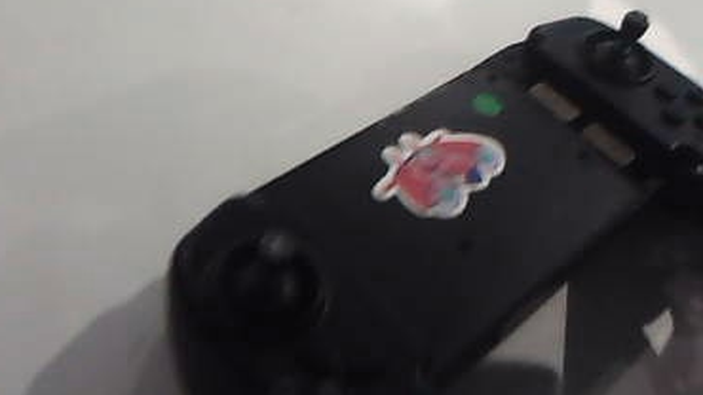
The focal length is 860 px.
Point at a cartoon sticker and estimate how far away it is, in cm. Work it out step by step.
Position in the image: (439, 168)
Edges: (388, 166), (489, 181)
Apparent span = sqrt((489 - 388)**2 + (181 - 166)**2) = 102 px
Actual span ~ 3.5 cm
Depth = focal length * actual span / apparent span = 860 * 3.5 / 102 = 29.5 cm
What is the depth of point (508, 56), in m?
0.348
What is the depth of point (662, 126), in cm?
31.8
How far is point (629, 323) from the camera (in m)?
0.306
